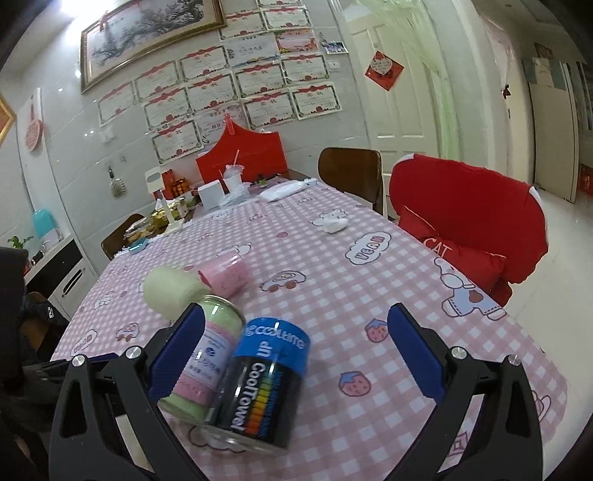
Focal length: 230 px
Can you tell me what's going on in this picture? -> A black gripper with blue pads reaches over a dining table holding cans, cups and assorted clutter, in a room with a red-covered chair and rows of certificates on the wall.
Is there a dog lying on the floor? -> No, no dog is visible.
what's the gap in depth from the spot at x=288, y=278 to the red-covered chair at x=467, y=218 -> The red-covered chair at x=467, y=218 is farther by 5.2 cm.
Please report the distance between the lens and the spot at x=439, y=154. -> Looks like 168.4 cm.
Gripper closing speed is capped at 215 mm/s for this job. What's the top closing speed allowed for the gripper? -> 215 mm/s
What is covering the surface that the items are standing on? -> They are on a table with a pink-and-white checked tablecloth printed with cartoon designs.
Taking depth into account, what's the distance between the spot at x=288, y=278 and the drink cup at x=232, y=181? -> It comes to 62.1 cm.
Quick one: depth of the drink cup at x=232, y=181? -> Roughly 84.3 cm.
